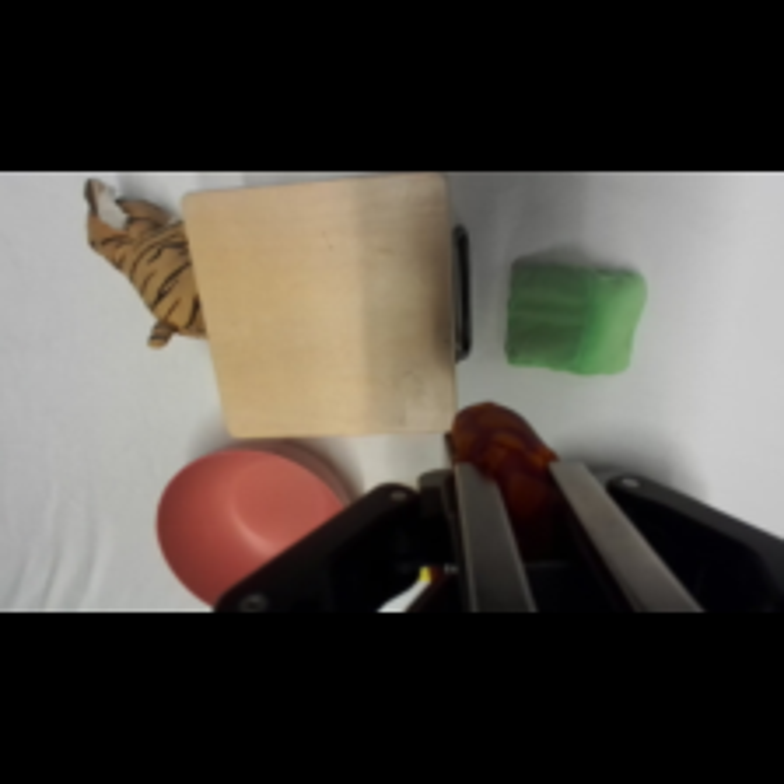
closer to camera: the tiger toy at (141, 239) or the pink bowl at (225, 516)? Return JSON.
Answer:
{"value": "tiger toy"}
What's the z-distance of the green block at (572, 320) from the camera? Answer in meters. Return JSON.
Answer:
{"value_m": 0.302}
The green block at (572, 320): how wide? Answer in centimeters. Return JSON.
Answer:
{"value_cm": 8.9}
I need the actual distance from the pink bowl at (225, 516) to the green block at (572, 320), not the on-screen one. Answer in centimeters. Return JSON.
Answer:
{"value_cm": 35.4}
